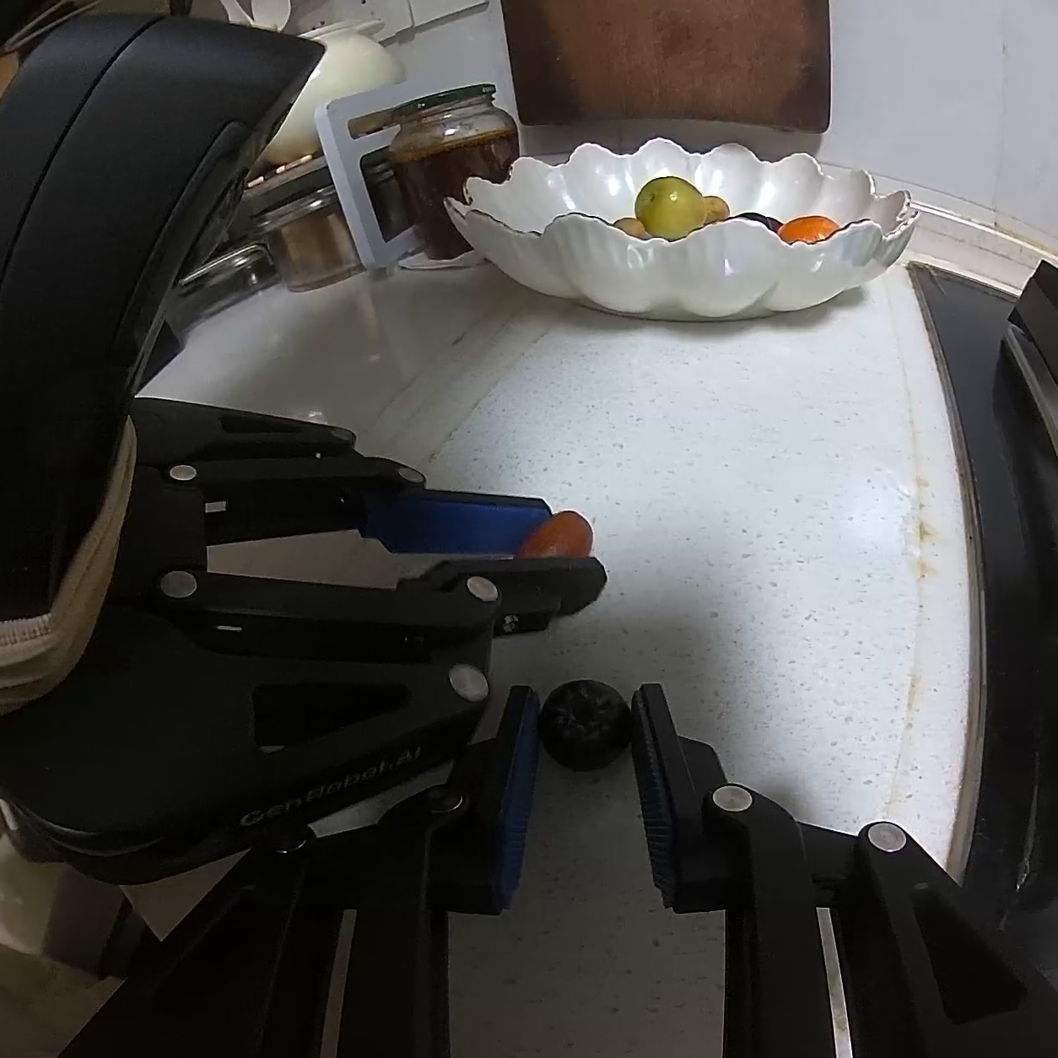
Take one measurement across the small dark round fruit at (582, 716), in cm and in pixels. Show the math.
Physical size ~ 2.1 cm
Edge pixels: (574, 681), (596, 768)
Apparent size = sqrt((596 - 574)**2 + (768 - 681)**2) = 90 px
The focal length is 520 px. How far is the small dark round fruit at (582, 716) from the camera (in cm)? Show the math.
Distance = focal length * physical size / apparent size = 520 * 2.1 / 90 = 12.1 cm
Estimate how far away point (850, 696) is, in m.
0.123
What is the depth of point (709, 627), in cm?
14.2
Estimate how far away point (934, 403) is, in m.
0.192
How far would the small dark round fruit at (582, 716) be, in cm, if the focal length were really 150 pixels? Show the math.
Distance = focal length * physical size / apparent size = 150 * 2.1 / 90 = 3.5 cm
